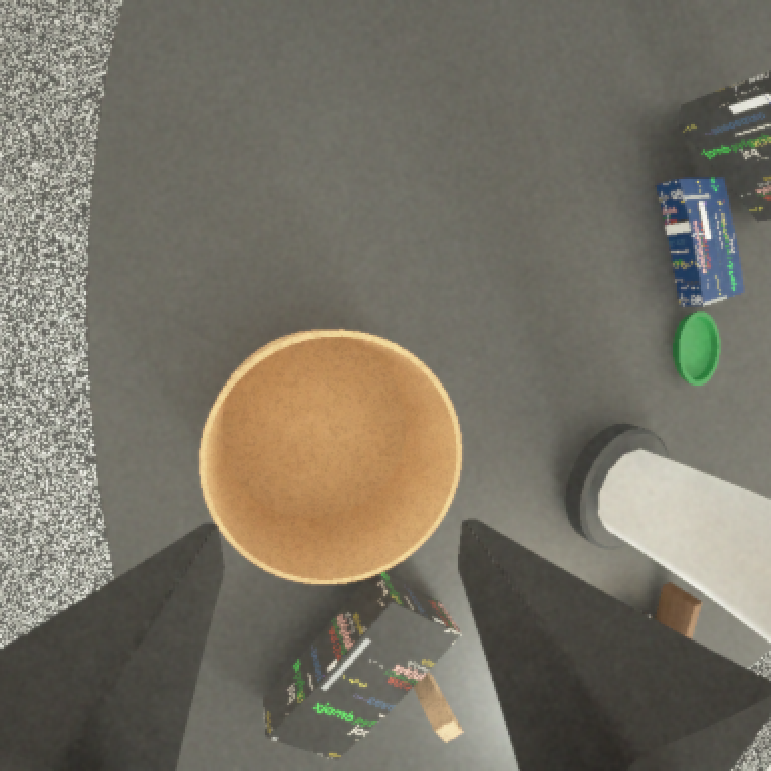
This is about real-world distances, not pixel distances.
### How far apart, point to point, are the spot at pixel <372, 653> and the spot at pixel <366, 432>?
0.127 m

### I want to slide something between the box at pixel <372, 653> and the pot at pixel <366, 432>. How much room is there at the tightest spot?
0.040 m

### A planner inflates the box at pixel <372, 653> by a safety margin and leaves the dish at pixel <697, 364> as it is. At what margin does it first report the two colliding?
0.243 m

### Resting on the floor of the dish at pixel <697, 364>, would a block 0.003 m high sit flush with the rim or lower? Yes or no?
Yes

